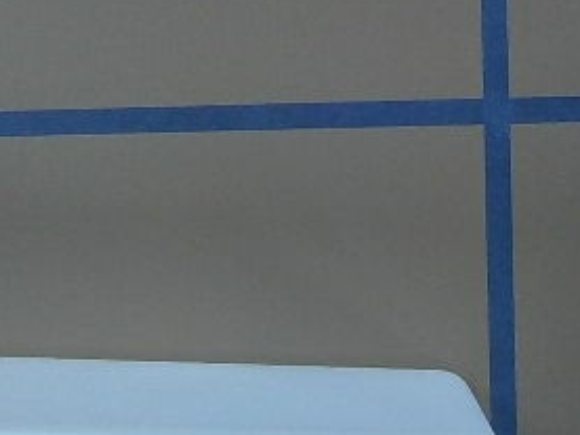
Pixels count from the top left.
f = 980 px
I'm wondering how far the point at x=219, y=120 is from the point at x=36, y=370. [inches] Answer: 4.5 in.
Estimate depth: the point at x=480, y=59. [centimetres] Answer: 36.5 cm.
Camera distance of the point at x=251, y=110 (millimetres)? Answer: 378 mm.
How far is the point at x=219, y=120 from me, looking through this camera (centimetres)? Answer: 38.0 cm.
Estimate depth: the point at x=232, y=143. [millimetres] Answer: 380 mm.
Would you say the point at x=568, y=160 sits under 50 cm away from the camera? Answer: Yes.
